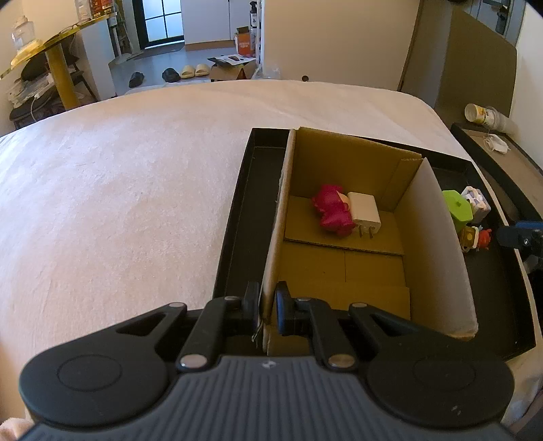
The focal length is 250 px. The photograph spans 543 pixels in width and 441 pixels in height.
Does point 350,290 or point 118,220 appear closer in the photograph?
point 350,290

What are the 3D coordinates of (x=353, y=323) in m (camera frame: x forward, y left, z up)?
(0.084, -0.031, -0.035)

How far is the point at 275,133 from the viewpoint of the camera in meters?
0.356

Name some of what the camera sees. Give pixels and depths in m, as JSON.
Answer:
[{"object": "pink toy", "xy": [331, 209], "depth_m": 0.252}, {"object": "cardboard box", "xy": [437, 244], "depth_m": 0.183}, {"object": "pale cover", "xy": [135, 190], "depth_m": 0.316}]

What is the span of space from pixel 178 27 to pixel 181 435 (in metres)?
3.307

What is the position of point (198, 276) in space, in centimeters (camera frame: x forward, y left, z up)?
(24.2, 7.0, -4.9)

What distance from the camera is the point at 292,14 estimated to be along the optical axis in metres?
0.997

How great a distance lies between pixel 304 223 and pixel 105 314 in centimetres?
23.6

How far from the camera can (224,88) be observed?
1.641 feet

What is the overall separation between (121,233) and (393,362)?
305mm

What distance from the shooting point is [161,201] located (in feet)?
0.993

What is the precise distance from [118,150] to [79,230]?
6.94 inches

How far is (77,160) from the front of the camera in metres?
0.369

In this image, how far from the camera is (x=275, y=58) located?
1223 mm

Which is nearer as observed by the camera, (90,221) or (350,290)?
(350,290)

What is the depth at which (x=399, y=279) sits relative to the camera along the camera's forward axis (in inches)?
9.18

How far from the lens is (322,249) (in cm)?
25.5

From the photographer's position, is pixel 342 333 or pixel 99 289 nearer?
pixel 342 333
